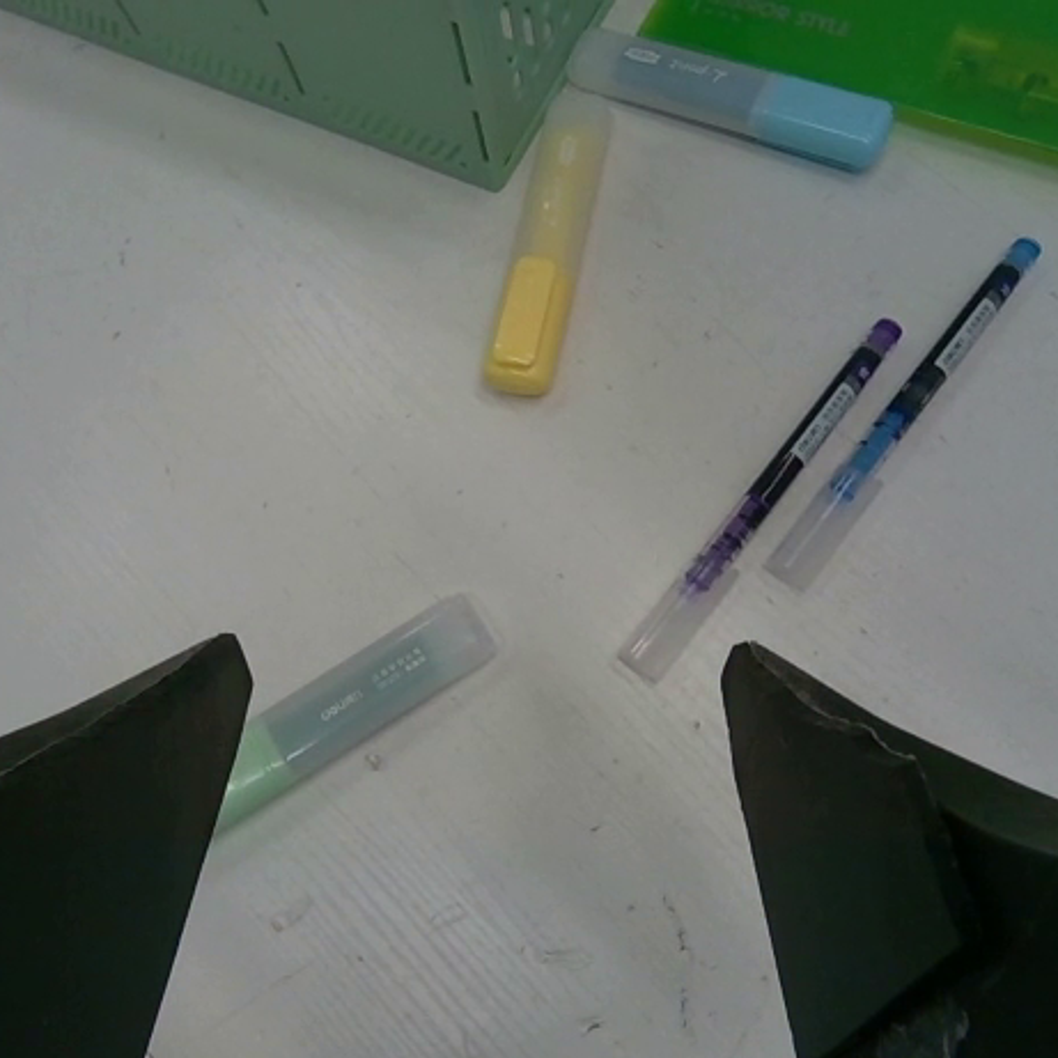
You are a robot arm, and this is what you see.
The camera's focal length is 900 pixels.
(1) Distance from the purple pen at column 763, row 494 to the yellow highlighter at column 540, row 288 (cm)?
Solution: Roughly 10.2 centimetres.
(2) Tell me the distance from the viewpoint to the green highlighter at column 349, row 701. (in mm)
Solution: Roughly 283 millimetres.
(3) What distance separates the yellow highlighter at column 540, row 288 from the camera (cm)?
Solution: Roughly 30.3 centimetres.
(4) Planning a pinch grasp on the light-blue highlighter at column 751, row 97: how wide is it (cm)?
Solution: Roughly 2.3 centimetres.
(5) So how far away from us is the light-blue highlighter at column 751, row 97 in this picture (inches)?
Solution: Roughly 12.3 inches.
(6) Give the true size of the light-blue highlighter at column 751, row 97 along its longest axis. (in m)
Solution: Roughly 0.117 metres.
